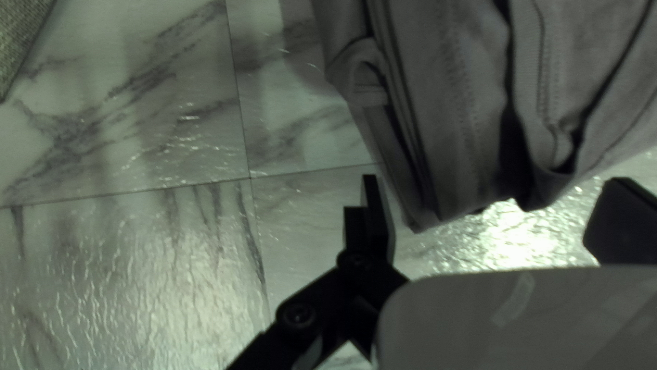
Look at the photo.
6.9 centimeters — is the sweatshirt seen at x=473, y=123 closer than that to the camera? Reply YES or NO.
NO
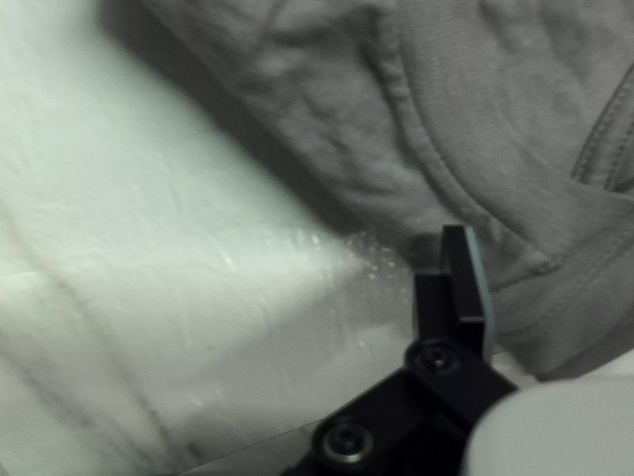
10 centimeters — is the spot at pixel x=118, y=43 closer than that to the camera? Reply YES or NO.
NO
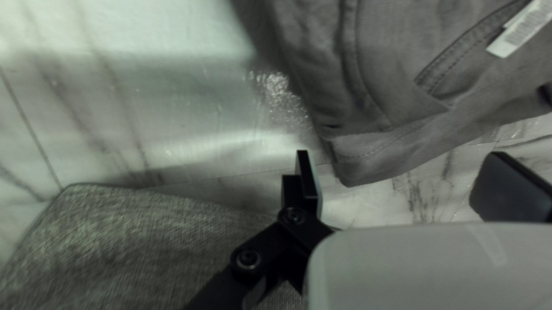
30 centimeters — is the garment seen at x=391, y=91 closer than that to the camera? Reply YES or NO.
YES
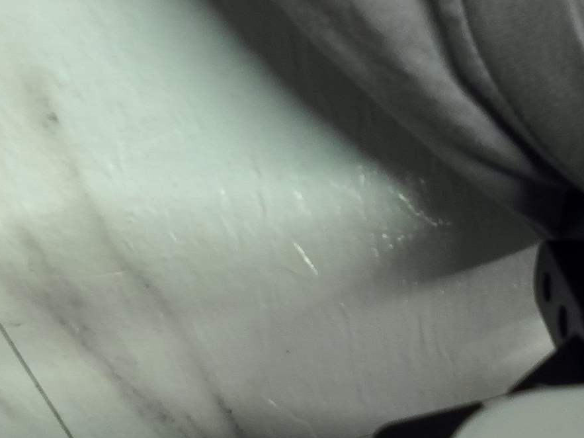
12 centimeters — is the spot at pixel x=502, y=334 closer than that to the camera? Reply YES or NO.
NO
